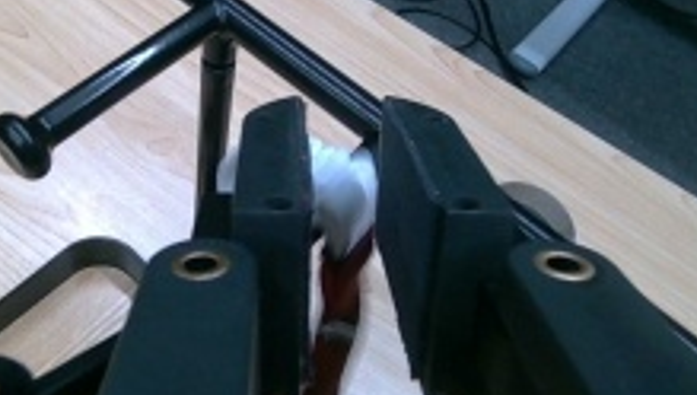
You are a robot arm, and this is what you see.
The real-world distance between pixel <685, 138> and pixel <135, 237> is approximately 133.6 centimeters.
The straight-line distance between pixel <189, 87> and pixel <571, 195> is 21.5 centimeters.
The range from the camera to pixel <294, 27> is 41.2 centimeters.
